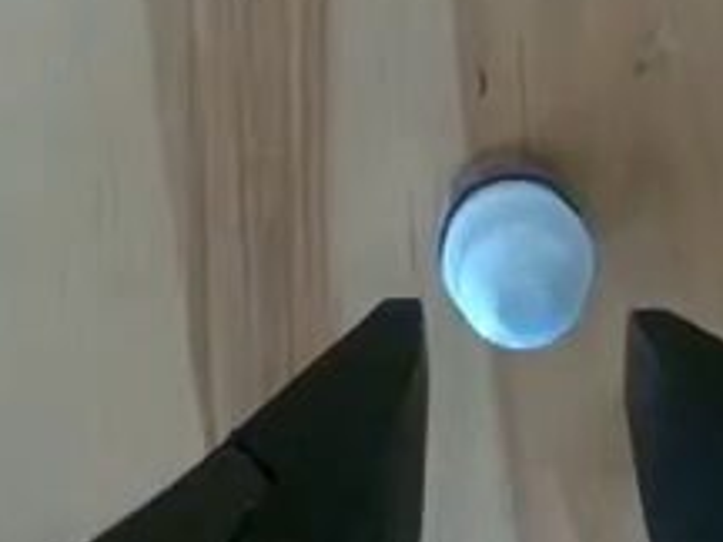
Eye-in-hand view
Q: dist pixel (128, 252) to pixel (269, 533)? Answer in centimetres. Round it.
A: 11cm
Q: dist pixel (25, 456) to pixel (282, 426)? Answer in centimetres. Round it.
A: 11cm
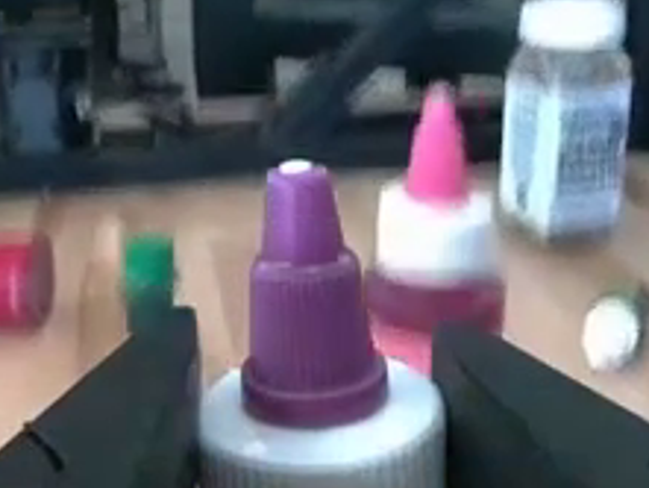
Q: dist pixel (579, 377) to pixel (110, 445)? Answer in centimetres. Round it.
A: 29cm
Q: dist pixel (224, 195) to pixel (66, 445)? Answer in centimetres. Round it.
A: 44cm
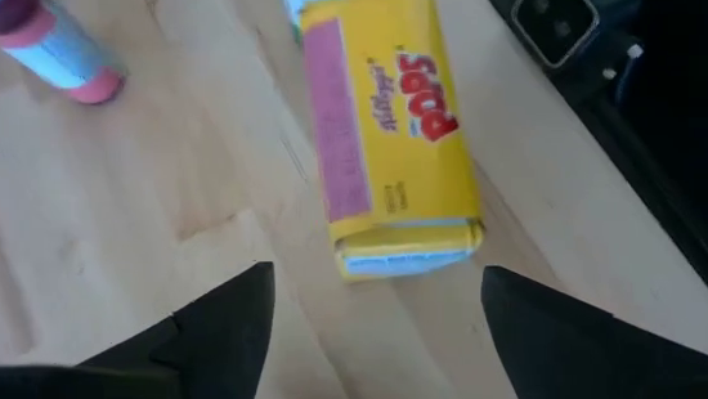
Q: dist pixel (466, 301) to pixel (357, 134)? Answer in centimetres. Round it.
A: 14cm
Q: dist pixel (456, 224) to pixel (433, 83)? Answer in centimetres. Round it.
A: 4cm
